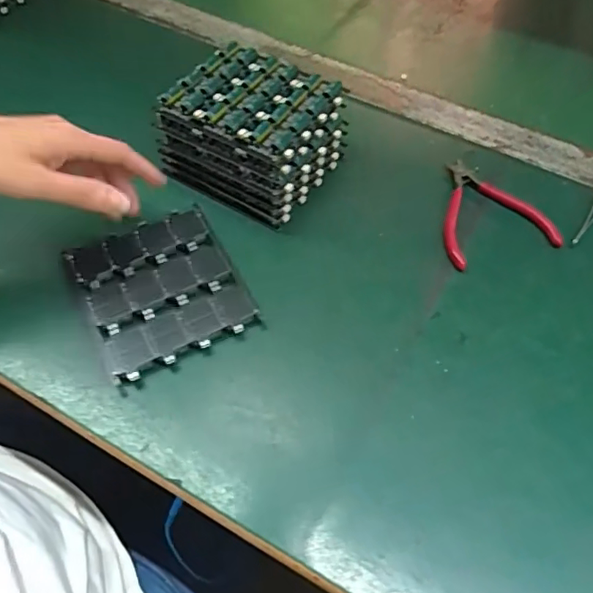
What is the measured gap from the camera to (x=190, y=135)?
1.429ft

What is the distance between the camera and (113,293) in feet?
1.319

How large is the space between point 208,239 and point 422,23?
41.8cm

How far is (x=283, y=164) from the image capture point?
0.412m

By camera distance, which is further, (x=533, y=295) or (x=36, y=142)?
(x=533, y=295)

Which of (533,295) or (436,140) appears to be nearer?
(533,295)

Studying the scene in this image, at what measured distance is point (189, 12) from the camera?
0.615m

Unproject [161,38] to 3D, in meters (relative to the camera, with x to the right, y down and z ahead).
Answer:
(-0.155, -0.297, 0.624)

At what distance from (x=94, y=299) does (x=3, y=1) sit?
45.9 centimetres

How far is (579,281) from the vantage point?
0.416m

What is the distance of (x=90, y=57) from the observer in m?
0.665

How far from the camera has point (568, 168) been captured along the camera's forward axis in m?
0.492

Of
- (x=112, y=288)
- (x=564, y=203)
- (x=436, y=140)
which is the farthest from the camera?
(x=436, y=140)

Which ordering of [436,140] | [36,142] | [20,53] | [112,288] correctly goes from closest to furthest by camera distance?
[36,142] < [112,288] < [436,140] < [20,53]

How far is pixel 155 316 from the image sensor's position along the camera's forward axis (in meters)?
0.390

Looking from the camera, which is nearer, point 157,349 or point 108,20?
point 157,349

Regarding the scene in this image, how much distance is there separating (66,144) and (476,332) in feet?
1.026

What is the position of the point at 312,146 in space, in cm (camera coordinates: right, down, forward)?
(1.4, -12.1, 43.6)

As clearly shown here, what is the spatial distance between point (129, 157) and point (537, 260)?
0.322 meters

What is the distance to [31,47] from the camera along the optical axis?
25.22 inches

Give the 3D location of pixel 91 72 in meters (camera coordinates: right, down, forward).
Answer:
(-0.247, -0.272, 0.660)

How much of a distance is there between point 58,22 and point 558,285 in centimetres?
65.5

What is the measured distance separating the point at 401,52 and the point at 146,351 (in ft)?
1.569
